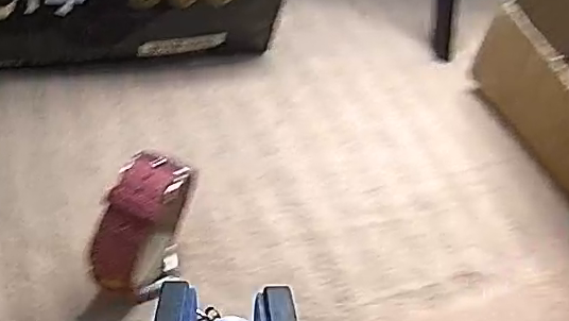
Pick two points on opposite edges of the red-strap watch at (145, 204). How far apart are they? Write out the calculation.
True size ~ 5.4 cm
Edges: (124, 293), (158, 153)
Apparent size = sqrt((158 - 124)**2 + (293 - 153)**2) = 144 px
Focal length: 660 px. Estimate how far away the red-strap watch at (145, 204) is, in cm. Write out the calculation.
Depth = focal length * true size / apparent size = 660 * 5.4 / 144 = 24.8 cm
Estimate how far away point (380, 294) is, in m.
0.269
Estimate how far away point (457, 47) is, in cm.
41.3
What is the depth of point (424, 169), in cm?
32.6
